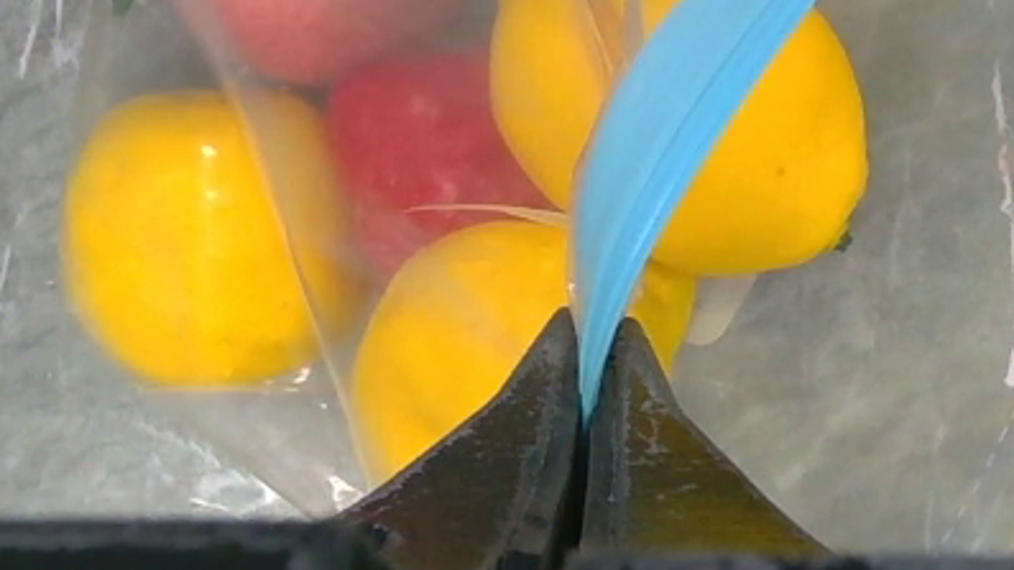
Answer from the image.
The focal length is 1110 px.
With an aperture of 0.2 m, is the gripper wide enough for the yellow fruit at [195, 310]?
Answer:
Yes.
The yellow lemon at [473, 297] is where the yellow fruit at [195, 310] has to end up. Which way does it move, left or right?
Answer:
Right.
